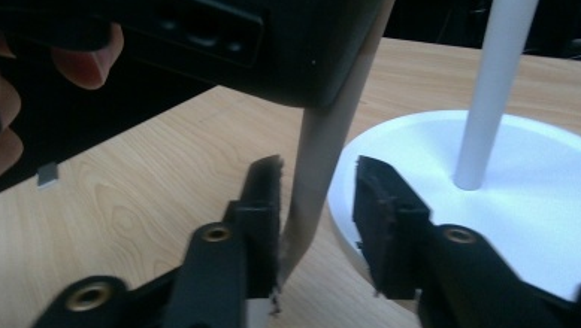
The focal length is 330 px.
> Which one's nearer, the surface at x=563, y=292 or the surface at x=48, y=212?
The surface at x=563, y=292.
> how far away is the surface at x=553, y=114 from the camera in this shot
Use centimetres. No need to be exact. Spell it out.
Thirty-one centimetres.
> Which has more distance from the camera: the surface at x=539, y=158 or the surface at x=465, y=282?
The surface at x=539, y=158.
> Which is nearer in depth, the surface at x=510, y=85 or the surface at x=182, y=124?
The surface at x=510, y=85.
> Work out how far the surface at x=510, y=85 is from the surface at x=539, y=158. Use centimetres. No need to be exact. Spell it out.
Ten centimetres.
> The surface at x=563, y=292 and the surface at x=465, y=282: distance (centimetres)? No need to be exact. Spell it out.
Seventeen centimetres.
